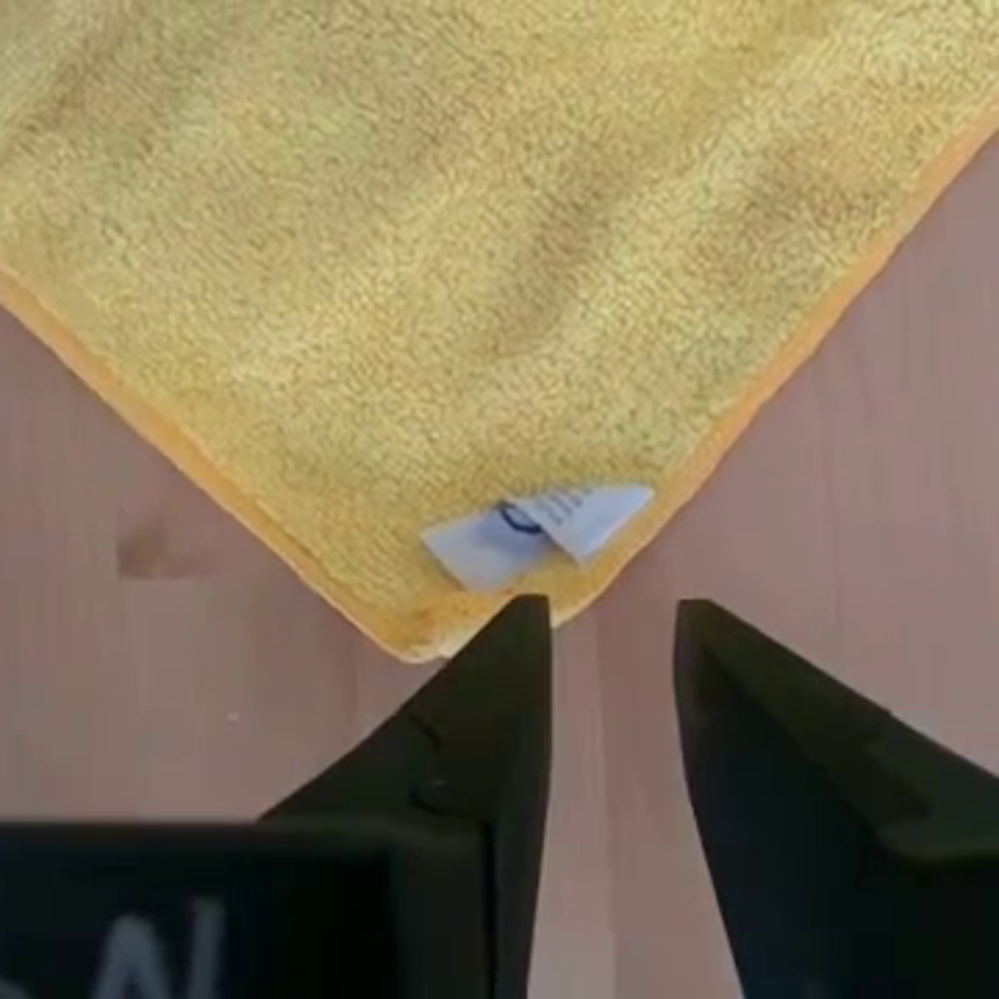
axial distance tip to the white tag seen at <539, 528>: 65 mm
the white tag seen at <539, 528> horizontal side vs hand: left
